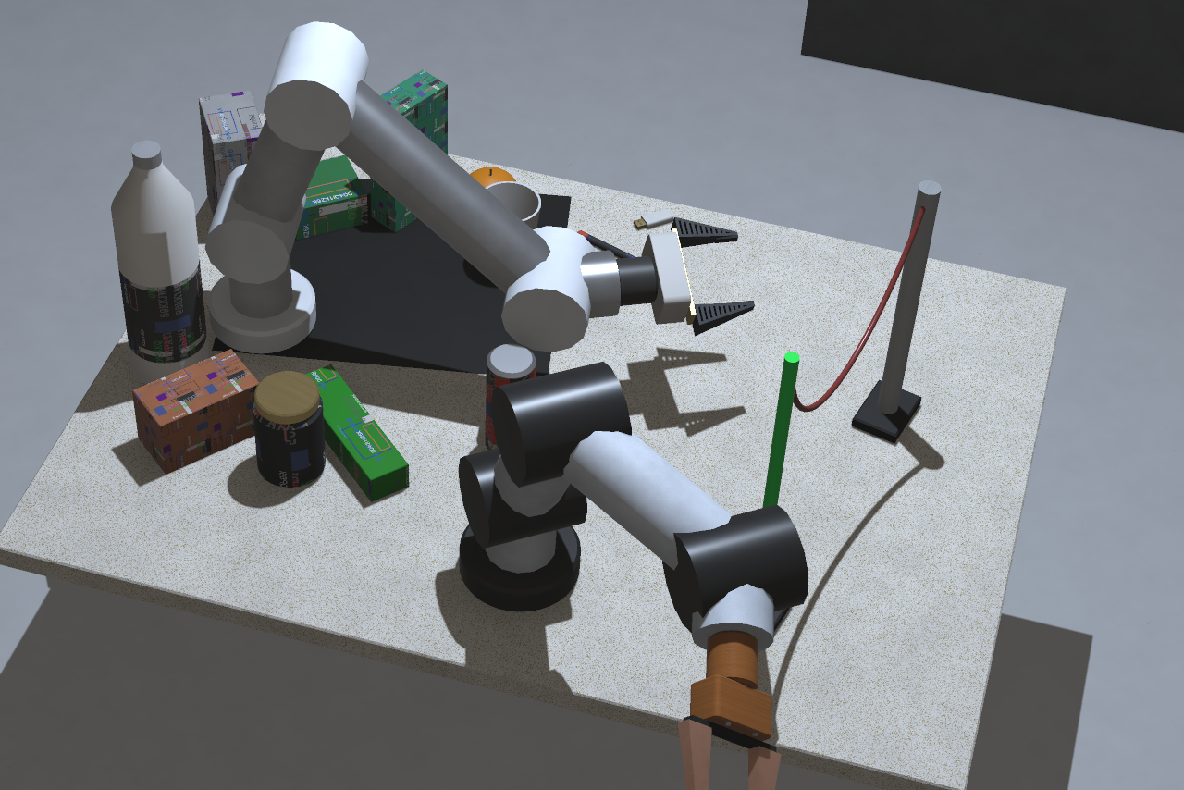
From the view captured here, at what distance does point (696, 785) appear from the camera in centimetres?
203.8

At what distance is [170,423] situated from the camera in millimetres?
2510

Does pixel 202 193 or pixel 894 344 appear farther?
pixel 202 193

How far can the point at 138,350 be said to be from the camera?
2.621 m

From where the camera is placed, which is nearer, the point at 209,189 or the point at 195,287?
the point at 195,287

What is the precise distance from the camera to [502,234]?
8.221ft

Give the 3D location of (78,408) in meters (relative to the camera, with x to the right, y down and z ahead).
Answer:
(-0.574, 0.015, 2.623)

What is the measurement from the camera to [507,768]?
3.075 meters

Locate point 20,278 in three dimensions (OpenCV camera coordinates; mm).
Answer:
(-897, -182, 3689)

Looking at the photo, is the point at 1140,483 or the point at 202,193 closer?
the point at 1140,483

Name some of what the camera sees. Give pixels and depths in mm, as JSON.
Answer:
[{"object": "box", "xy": [359, 438], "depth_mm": 2560}]

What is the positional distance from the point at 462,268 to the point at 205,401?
41.6 cm

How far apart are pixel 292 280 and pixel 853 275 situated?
672 mm

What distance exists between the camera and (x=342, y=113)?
2.442 metres

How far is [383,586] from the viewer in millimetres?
2462

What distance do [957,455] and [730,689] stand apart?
0.648 m

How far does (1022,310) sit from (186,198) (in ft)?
3.281

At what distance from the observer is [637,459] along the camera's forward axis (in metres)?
2.165
